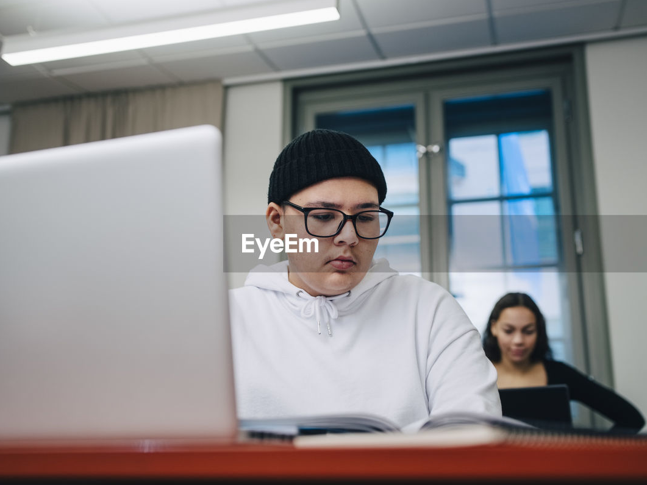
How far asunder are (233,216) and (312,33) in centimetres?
113

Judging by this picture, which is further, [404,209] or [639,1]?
[404,209]

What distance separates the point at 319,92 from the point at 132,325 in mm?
3287

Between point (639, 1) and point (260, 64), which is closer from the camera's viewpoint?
point (639, 1)

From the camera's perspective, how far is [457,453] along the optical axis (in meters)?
0.39

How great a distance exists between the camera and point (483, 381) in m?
0.95

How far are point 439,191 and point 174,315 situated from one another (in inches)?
114

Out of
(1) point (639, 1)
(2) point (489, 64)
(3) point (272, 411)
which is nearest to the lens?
(3) point (272, 411)

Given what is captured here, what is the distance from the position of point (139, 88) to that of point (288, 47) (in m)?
1.11

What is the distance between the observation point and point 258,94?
3696 mm

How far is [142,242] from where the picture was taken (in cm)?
53

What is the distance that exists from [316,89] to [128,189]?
326cm

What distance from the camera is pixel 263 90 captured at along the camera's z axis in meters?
3.69

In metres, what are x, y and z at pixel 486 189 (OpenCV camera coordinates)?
(0.90, -0.30, 3.22)

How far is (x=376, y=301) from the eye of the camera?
3.92 ft

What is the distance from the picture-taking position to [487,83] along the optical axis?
3327 millimetres

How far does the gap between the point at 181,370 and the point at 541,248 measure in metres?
2.87

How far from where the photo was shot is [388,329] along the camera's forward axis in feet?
3.73

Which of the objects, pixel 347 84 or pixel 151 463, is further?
pixel 347 84

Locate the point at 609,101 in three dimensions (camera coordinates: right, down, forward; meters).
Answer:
(1.53, -0.75, 3.09)

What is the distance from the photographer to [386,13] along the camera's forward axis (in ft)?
9.68

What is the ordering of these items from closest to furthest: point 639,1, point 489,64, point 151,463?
1. point 151,463
2. point 639,1
3. point 489,64

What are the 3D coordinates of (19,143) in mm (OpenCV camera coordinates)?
(-2004, -653, 3924)
